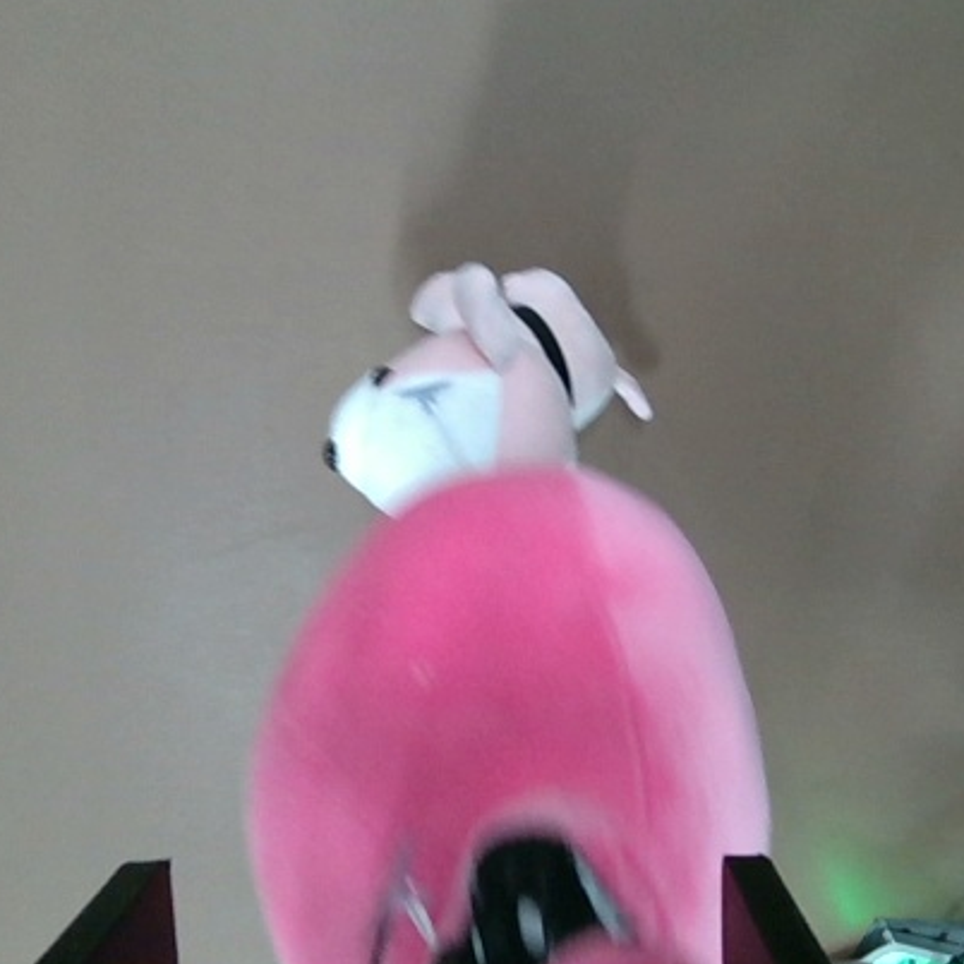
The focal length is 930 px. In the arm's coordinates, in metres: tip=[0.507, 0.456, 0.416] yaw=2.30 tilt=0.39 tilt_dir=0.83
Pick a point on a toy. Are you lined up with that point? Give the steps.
Toy: pixel (511, 372)
Spot straight below the gripper: (449, 707)
Gap right in the picture ≈ 0.026 m
Gap up in the picture ≈ -0.003 m
Picture right, in the arm's axes = (cos(yaw), sin(yaw)) = (cos(2.30), sin(2.30)) = (-0.666, 0.746)
Picture up, in the arm's axes = (-sin(yaw), cos(yaw)) = (-0.746, -0.666)
Move = gap right * picture right + gap up * picture up = 0.026 * (-0.666, 0.746) + (-0.003) * (-0.746, -0.666) = (-0.015, 0.021) m
Target = tip + move = (0.507, 0.456) + (-0.015, 0.021) = (0.492, 0.477) m
Length of the move = sqrt((-0.015)^2 + 0.021^2) = 0.026 m
Lined up (within 0.02 m)? 0.026 >= 0.02, so no
